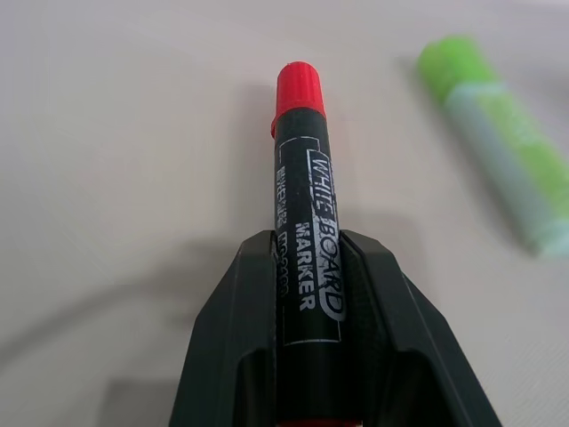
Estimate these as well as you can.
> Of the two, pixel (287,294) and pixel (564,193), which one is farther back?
pixel (564,193)
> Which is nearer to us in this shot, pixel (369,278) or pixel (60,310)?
pixel (369,278)
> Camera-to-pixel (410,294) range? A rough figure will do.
7 cm
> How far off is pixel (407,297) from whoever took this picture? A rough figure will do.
7 cm
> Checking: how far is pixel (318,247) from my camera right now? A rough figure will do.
9 cm
